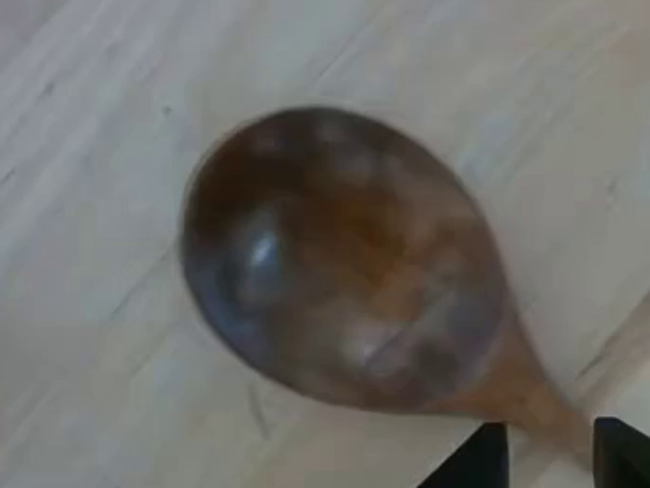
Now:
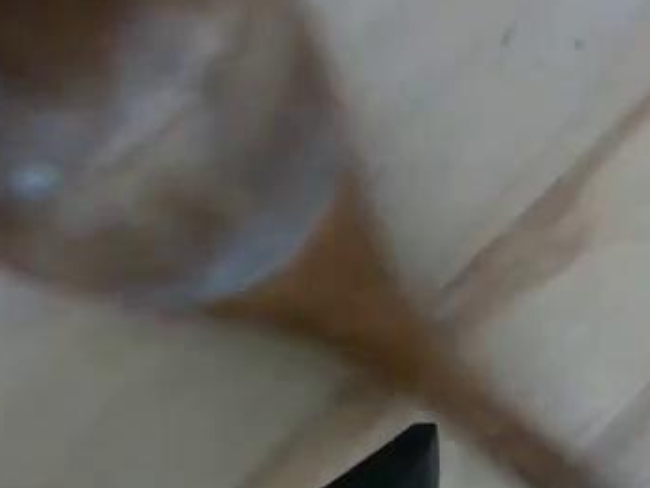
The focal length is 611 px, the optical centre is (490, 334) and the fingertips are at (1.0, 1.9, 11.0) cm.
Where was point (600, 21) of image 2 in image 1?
out of view
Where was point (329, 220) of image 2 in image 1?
[504, 341]
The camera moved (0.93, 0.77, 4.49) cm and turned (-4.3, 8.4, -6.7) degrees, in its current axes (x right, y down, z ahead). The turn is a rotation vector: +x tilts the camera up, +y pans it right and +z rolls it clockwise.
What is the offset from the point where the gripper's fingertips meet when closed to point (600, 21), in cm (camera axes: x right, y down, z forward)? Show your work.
In image 1: out of view, so can't triangulate
Depth ≈ 11.0 cm
Right of the camera = (x − centre x) × depth ÷ focal length = (600 − 490) × 11.0 ÷ 611 = 2.0 cm
Down from the camera = (y − centre y) × depth ÷ focal length = (21 − 334) × 11.0 ÷ 611 = -5.6 cm
From the fingertips = (right, down, depth) − fingertips = (2.0, -5.6, 11.0) − (1.0, 1.9, 11.0) = (1.0, -7.5, 0.0) cm
Would the fingertips close on that exact spot? no
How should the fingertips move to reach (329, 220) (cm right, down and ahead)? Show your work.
In image 1: (504, 341)
Lens distortion: small
Without the rotation = (504, 341) rotated by (4.3, -8.4, 6.7) degrees = (416, 291)
Parallax in x = 416 − 329 = 87 px
Pixels from centre = 416 − 490 = -74 px
Depth = (focal length × move right − pixels from centre × move ahead) ÷ parallax = (611 × 0.93 − (-74) × 4.49) ÷ 87 = (568.23 − (-332.26)) ÷ 87 = 900.49 ÷ 87 = 10.4 cm
Right of the camera = (x − centre x) × depth ÷ focal length = (329 − 490) × 10.4 ÷ 611 = -2.7 cm
Down from the camera = (y − centre y) × depth ÷ focal length = (220 − 334) × 10.4 ÷ 611 = -1.9 cm
From the fingertips = (right, down, depth) − fingertips = (-2.7, -1.9, 10.4) − (1.0, 1.9, 11.0) = (-3.7, -3.8, -0.6) cm
Would the fingertips close on that exact spot? no
